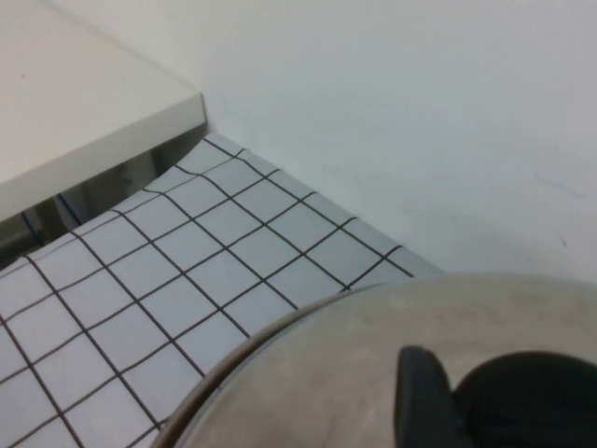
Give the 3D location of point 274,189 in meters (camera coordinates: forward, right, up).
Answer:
(0.520, -0.020, 0.043)

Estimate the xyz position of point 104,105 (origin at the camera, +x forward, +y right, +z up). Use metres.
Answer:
(0.559, -0.189, 0.128)

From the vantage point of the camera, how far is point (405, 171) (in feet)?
1.37

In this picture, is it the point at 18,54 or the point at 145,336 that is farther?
the point at 18,54

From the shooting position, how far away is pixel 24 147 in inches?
19.89

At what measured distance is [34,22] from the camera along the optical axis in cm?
71.0

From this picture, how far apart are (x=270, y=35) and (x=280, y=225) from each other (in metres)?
0.16

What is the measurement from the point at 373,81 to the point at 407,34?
47 millimetres

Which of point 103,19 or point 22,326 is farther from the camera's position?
point 103,19

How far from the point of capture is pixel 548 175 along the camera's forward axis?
0.33m

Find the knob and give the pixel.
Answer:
[532, 397]

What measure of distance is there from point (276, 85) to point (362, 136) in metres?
0.10

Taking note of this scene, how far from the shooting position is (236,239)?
0.47 metres

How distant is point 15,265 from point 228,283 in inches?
6.95

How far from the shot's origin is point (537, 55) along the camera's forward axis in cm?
30.3

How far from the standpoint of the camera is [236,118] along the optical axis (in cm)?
55.6

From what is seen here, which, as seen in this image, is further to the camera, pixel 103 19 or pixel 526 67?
pixel 103 19

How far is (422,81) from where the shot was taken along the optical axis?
1.206ft
